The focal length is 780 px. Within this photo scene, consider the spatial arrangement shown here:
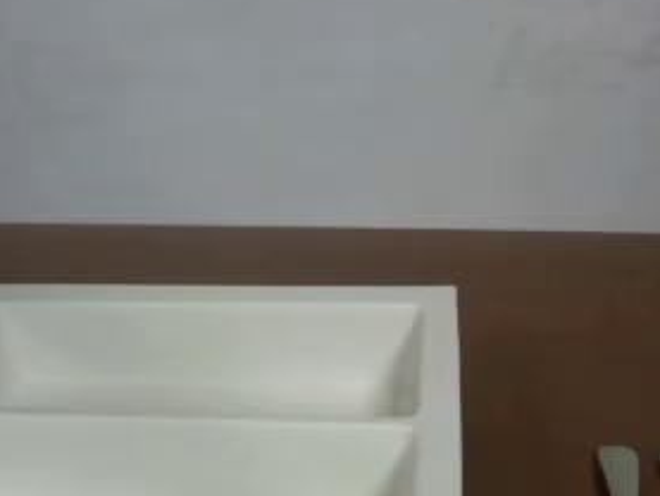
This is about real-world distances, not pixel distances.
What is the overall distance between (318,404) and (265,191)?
0.852ft

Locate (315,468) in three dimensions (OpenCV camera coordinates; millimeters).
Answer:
(-6, 94, 324)

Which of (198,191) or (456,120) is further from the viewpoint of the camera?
(198,191)

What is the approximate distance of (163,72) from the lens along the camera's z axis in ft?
2.005

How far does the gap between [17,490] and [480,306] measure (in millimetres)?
294

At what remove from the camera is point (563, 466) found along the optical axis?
0.357 metres

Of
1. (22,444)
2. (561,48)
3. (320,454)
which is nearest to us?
(320,454)

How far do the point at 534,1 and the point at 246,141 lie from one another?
0.238 metres

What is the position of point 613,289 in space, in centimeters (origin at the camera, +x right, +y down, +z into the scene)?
(19.2, 2.8, 51.4)

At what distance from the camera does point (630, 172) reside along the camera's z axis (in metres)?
0.578

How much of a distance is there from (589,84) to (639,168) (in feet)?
0.247

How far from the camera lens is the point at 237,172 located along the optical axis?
63.5cm

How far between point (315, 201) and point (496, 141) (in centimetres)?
15.1

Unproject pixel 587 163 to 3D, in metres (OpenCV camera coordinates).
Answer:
(0.195, -0.063, 0.582)

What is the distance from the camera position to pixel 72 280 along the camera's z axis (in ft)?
1.887

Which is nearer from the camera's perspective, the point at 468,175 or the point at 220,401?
the point at 220,401

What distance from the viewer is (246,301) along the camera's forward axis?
1.372ft

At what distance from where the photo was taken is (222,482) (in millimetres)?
334

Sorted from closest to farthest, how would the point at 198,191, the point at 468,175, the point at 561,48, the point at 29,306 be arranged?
the point at 29,306 → the point at 561,48 → the point at 468,175 → the point at 198,191

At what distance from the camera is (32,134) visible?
652 millimetres

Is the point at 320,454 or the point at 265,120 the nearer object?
the point at 320,454

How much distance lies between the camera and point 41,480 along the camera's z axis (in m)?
0.348

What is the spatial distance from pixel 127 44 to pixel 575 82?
335 mm
